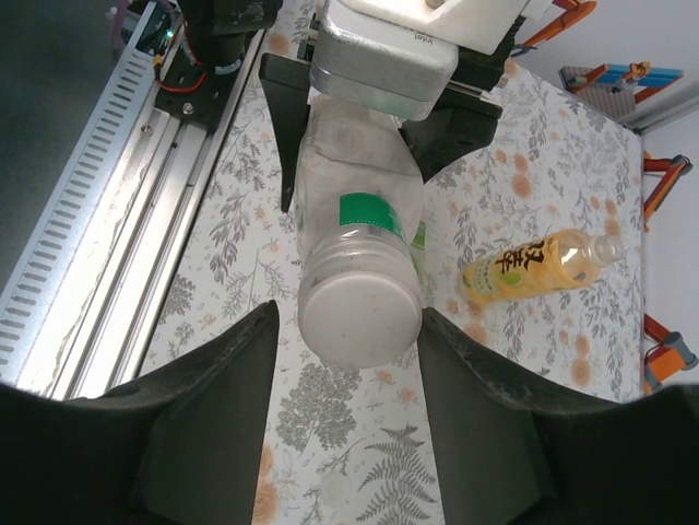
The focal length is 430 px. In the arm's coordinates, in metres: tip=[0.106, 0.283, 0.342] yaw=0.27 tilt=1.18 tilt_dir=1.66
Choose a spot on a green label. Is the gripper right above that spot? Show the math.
Green label: pixel (360, 208)
Where the gripper would land: (346, 316)
Error right in the image ≈ 0.005 m
Error up in the image ≈ 0.040 m
Image right, in the arm's axes = (cos(yaw), sin(yaw)) = (cos(0.27), sin(0.27)) = (0.964, 0.267)
Image up, in the arm's axes = (-sin(yaw), cos(yaw)) = (-0.267, 0.964)
Move = error right × image right + error up × image up = 0.005 × (0.964, 0.267) + 0.040 × (-0.267, 0.964) = (-0.006, 0.040) m
Target = tip + move = (0.106, 0.283) + (-0.006, 0.040) = (0.100, 0.323) m
Length of the move = √((-0.006)² + 0.040²) = 0.040 m
Lined up (within 0.02 m)? 0.040 ≥ 0.02, so no
